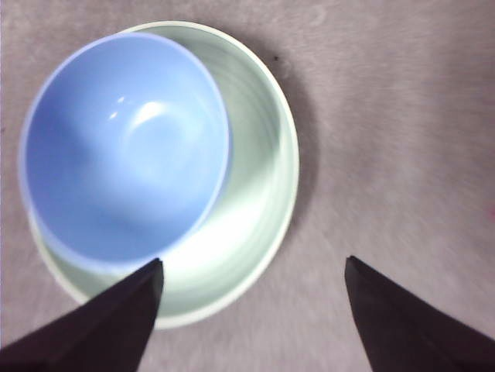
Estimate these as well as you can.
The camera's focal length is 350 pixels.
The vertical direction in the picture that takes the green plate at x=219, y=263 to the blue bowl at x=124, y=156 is up.
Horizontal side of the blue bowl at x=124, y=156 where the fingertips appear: right
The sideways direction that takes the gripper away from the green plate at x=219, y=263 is right.
